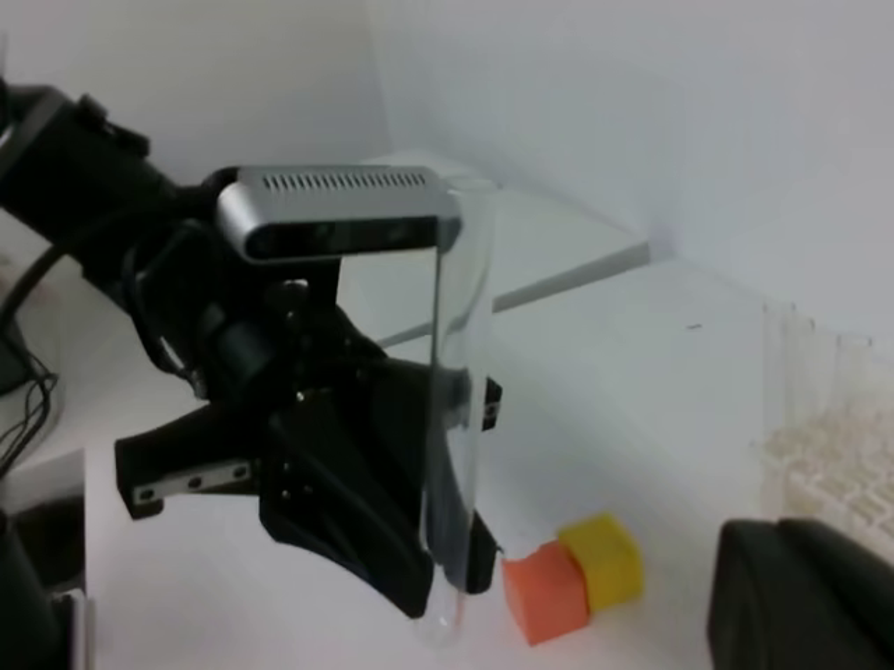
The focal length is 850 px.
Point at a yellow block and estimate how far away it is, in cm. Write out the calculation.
Pixel: (604, 560)
Endpoints: (587, 518), (625, 602)
Size in the image = √((625 − 587)² + (602 − 518)²) = 92 px
Real size ≈ 5.1 cm
Depth = focal length × real size ÷ size in the image = 850 × 5.1 ÷ 92 = 47.1 cm
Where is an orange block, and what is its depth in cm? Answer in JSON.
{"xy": [544, 593], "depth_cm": 45.8}
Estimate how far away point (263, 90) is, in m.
1.453
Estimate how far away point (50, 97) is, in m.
0.365
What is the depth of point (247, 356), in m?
0.300
